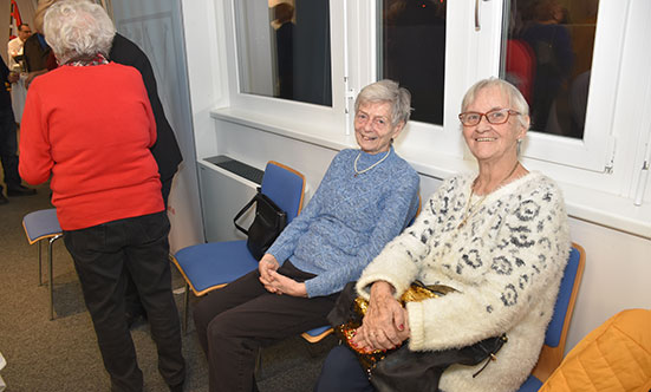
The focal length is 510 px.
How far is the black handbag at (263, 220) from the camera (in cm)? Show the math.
Endpoints: (285, 212), (250, 255)
Real span ~ 24.9 cm
Apparent span = sqrt((285 - 250)**2 + (255 - 212)**2) = 55 px
Distance from the camera = focal length * real span / apparent span = 510 * 24.9 / 55 = 230.9 cm
